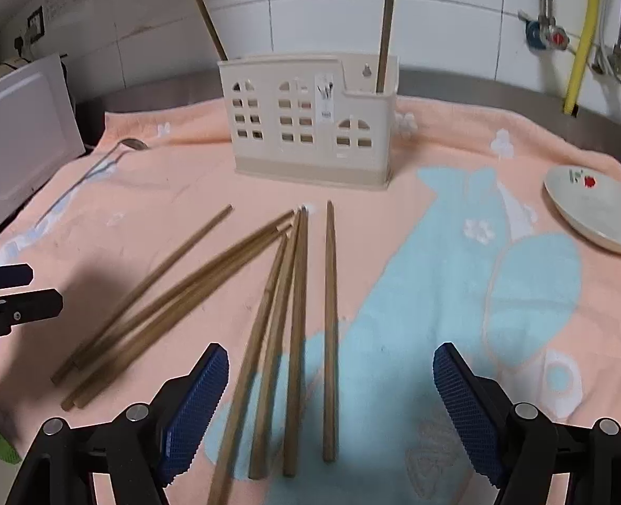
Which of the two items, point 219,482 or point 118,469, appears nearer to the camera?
point 118,469

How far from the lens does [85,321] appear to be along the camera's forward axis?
0.220 m

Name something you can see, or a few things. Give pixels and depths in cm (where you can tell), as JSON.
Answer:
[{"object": "yellow hose", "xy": [592, 13]}, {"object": "wall", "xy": [434, 28], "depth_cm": 33.8}, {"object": "peach towel", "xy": [617, 326]}, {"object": "white appliance", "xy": [10, 143]}]

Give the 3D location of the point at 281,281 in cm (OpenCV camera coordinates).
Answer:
(-2.1, 2.2, 23.9)

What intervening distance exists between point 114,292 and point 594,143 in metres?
0.637

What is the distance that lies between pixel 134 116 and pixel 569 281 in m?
0.695

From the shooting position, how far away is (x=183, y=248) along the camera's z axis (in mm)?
283

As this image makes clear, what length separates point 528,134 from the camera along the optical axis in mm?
352

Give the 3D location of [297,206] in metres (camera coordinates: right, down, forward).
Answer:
(-0.014, -0.046, 0.324)

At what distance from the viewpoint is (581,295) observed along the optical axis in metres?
0.204

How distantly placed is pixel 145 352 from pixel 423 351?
7.44 inches

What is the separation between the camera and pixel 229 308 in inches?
8.99

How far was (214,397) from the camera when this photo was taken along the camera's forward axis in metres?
0.095

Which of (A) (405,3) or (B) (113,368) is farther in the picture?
(A) (405,3)

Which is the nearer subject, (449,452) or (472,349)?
(449,452)

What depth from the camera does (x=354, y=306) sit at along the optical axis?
0.223 m

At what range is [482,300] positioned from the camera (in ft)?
0.704

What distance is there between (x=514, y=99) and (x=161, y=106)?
0.573 meters
